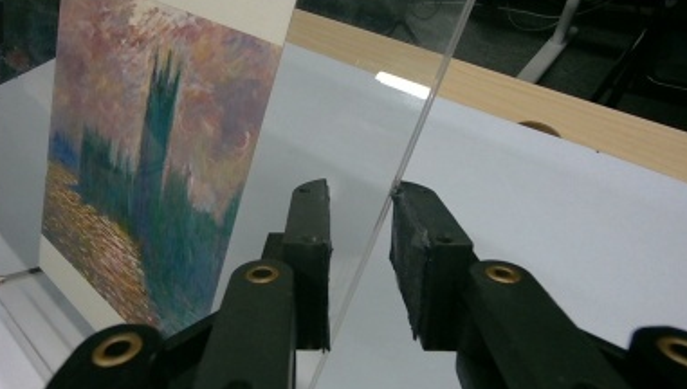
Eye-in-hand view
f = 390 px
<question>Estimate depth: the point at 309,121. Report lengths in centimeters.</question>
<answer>9.7 centimeters</answer>
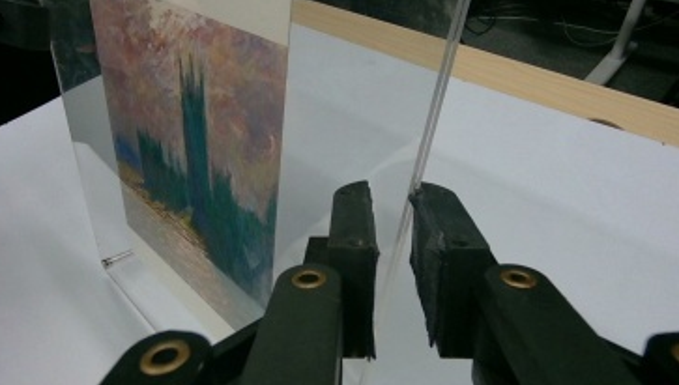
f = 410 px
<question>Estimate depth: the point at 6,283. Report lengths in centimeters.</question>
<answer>34.3 centimeters</answer>
